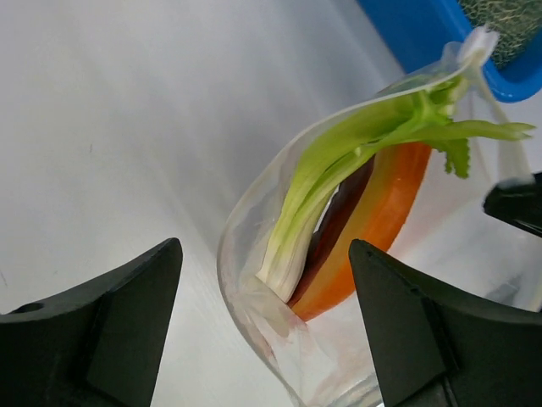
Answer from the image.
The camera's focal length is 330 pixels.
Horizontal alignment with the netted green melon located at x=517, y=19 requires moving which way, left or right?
right

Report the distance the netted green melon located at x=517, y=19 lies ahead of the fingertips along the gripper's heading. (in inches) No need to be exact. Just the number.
9

